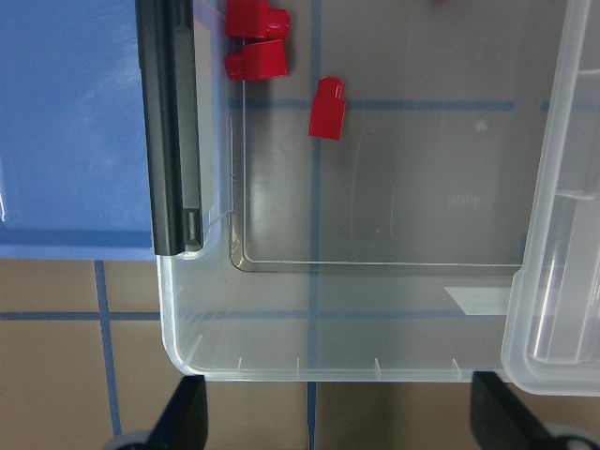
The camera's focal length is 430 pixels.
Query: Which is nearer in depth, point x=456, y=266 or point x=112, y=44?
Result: point x=112, y=44
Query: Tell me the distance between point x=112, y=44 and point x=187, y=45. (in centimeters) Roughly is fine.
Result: 20
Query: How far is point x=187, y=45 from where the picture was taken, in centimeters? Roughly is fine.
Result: 28
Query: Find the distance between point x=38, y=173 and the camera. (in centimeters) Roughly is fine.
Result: 46
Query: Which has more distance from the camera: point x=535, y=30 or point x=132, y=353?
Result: point x=132, y=353
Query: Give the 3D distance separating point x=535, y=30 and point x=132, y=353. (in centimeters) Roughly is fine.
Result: 56
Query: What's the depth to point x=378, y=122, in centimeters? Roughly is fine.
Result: 45
